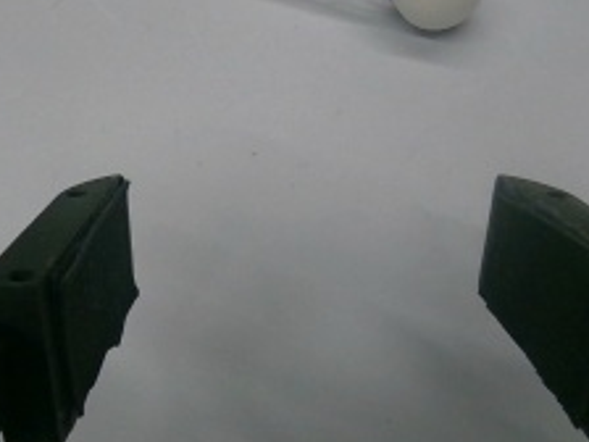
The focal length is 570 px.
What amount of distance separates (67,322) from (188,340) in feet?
0.19

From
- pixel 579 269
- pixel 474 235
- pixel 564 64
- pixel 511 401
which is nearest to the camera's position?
pixel 579 269

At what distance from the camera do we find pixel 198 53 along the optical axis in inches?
6.90

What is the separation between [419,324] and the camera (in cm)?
12.2

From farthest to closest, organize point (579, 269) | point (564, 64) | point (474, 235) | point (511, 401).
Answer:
point (564, 64)
point (474, 235)
point (511, 401)
point (579, 269)

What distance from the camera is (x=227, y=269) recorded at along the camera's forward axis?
0.435ft

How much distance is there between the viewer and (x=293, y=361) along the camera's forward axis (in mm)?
119

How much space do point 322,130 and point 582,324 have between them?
92mm

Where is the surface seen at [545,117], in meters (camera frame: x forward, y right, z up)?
(0.152, 0.065, 0.027)

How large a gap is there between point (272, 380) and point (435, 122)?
0.08m

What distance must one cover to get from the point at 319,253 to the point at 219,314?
0.087 ft

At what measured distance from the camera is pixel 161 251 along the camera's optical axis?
136 mm

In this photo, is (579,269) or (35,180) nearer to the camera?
(579,269)

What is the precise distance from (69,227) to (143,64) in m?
0.11

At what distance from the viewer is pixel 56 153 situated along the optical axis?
0.16 metres

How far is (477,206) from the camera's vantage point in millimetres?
138

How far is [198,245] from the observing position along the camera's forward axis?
0.14 metres

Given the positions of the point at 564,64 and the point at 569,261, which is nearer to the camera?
the point at 569,261

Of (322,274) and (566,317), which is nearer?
(566,317)

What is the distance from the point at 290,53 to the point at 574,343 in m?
0.12

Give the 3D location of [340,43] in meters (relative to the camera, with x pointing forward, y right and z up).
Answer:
(0.173, 0.014, 0.054)

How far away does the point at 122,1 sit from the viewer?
194 millimetres

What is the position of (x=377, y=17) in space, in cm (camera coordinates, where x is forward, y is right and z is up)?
(17.9, 2.6, 6.4)
